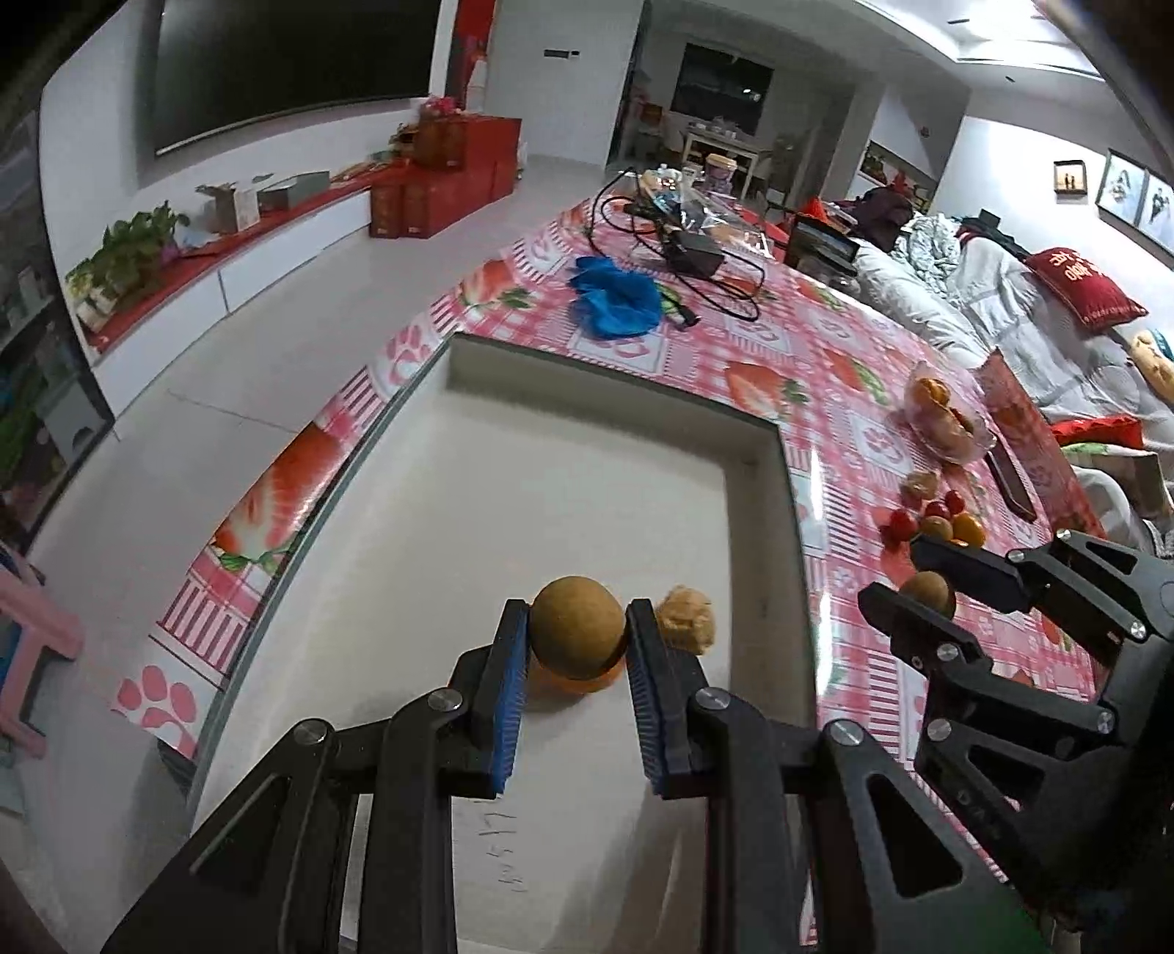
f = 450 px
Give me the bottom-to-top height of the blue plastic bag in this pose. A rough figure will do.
1 inch
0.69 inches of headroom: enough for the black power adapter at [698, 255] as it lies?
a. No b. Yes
a
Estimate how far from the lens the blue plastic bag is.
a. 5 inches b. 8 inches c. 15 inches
c
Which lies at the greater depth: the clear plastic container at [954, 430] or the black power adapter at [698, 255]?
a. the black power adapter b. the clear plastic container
a
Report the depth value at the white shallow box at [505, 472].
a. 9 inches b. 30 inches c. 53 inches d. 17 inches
a
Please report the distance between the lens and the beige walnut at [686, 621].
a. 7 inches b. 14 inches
a
